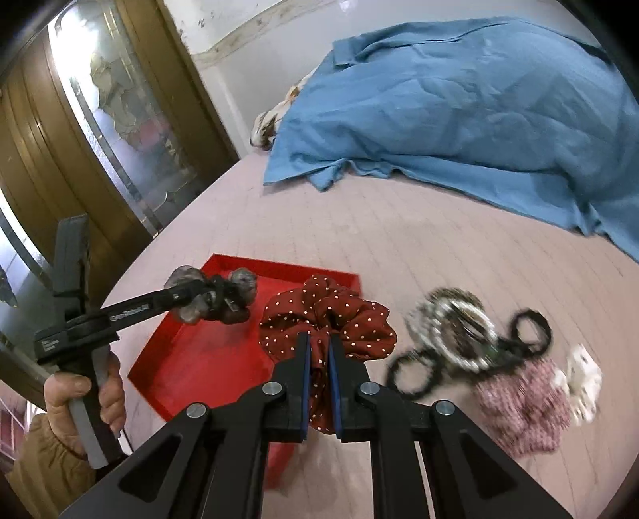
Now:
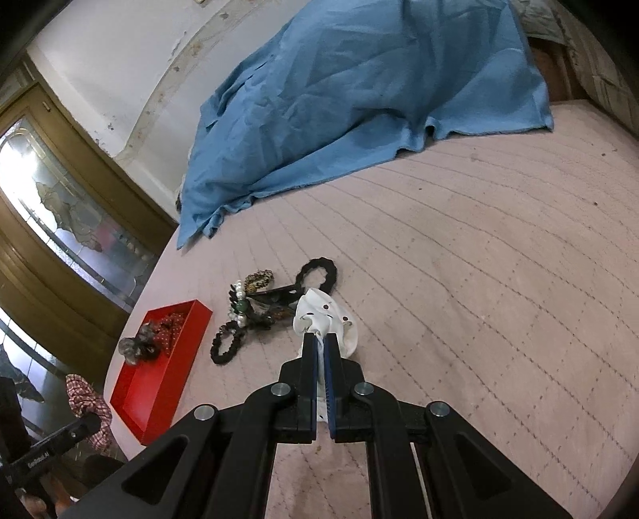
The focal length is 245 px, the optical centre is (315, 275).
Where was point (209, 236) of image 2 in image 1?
[321, 189]
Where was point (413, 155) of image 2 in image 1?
[582, 237]
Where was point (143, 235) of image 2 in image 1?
[191, 147]
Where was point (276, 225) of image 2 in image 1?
[454, 230]
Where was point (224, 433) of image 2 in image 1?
on the gripper
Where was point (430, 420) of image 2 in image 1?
on the gripper
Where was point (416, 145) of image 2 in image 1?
[584, 228]
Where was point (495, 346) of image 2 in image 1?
out of view
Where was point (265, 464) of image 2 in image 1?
on the gripper
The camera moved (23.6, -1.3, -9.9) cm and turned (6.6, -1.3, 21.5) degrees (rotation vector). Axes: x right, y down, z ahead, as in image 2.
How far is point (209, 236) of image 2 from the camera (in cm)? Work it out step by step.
In image 1: (321, 189)
Lens distortion: too large to triangulate
Depth by eye ≈ 58.2 cm
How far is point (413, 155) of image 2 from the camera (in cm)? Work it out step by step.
In image 1: (582, 237)
Lens distortion: too large to triangulate
Depth by eye ≈ 30.9 cm
